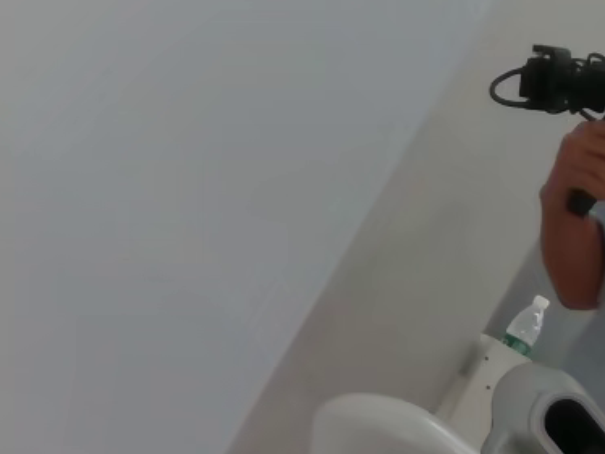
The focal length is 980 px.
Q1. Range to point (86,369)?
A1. Approximately 77.5 cm

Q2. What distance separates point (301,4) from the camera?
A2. Approximately 78.7 cm

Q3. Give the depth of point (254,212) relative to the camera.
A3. Approximately 79.0 cm

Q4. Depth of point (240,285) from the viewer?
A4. Approximately 79.0 cm

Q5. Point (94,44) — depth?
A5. Approximately 77.4 cm

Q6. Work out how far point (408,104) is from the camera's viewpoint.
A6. Approximately 80.2 cm

